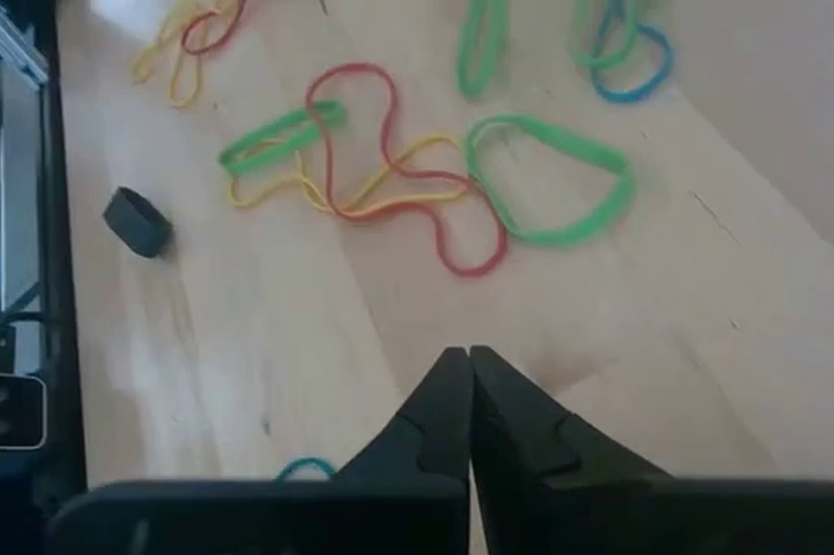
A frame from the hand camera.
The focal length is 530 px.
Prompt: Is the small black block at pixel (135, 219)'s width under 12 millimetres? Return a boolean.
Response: False

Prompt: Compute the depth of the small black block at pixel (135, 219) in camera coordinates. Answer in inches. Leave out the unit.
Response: 11.5

